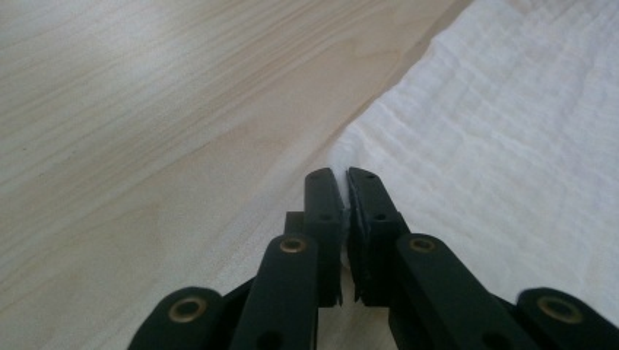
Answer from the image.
**camera to the spot at (51, 159) distance pls
[inches]**
Close to 4.7 inches.

**How far does the spot at (577, 161) lie from the point of view of this shot, in inches?**
The spot at (577, 161) sits about 4.8 inches away.

**Need to know the nearer one: the spot at (447, 66) or the spot at (110, 102).**
Going with the spot at (110, 102).

**Compute the depth of the spot at (556, 92) in camera coordinates. [inches]**
Somewhere near 6.0 inches.

**The spot at (597, 136) is how far from the camera, in inches?**
It's roughly 5.3 inches from the lens.

**what is distance of the spot at (393, 111) to the camera
[inches]**
Somewhere near 5.1 inches.

**Tell me the distance between the spot at (51, 159) and the spot at (577, 161). [inches]**
Roughly 8.0 inches in a straight line.

